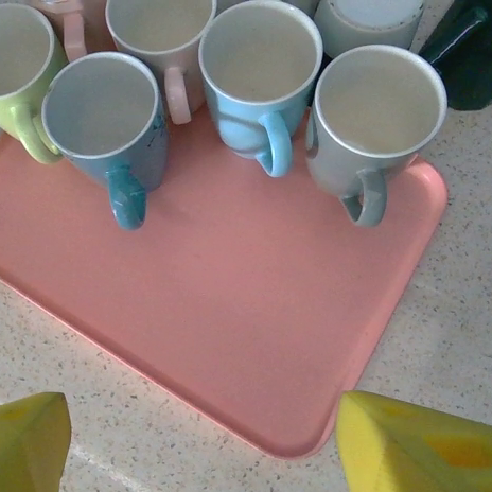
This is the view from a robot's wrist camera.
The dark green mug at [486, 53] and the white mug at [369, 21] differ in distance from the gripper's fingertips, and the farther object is the dark green mug.
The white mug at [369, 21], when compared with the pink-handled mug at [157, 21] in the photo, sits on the right.
